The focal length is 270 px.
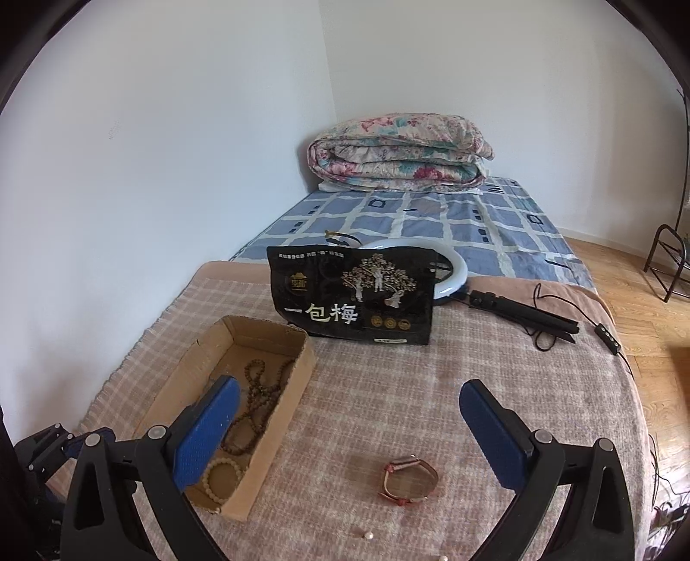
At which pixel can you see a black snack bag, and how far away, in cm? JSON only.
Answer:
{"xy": [352, 300], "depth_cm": 37.2}

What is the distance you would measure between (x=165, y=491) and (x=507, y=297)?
1.695 ft

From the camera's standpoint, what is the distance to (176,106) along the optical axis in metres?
0.414

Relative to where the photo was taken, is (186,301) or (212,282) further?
(212,282)

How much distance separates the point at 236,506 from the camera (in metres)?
0.188

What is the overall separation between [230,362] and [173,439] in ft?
1.169

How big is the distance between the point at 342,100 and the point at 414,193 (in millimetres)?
788

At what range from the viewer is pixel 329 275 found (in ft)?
1.187

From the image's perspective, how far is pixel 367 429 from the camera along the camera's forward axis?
0.291 m

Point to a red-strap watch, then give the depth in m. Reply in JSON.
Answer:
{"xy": [408, 479], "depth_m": 0.235}

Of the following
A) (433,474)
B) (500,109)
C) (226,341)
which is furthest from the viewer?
(500,109)

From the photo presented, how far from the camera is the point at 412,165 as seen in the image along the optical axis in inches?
36.80

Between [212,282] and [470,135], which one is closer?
[212,282]

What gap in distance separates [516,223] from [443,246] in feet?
1.282

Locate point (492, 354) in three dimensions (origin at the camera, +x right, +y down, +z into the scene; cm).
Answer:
(21.5, 8.0, 34.6)

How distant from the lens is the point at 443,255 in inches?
21.56

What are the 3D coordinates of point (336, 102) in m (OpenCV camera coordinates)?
(-0.065, -1.124, 1.208)

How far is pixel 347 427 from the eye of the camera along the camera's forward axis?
29.6 centimetres

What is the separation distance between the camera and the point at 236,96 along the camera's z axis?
1.925ft
